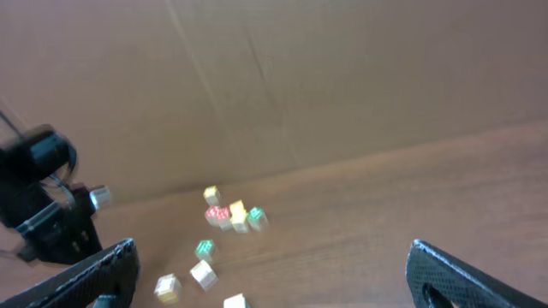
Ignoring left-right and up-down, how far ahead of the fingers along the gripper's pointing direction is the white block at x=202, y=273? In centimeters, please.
Around 28.4 cm to go.
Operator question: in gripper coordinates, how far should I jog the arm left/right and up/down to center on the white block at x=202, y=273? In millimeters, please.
It's 124 mm to the left and 326 mm down in the gripper's frame.
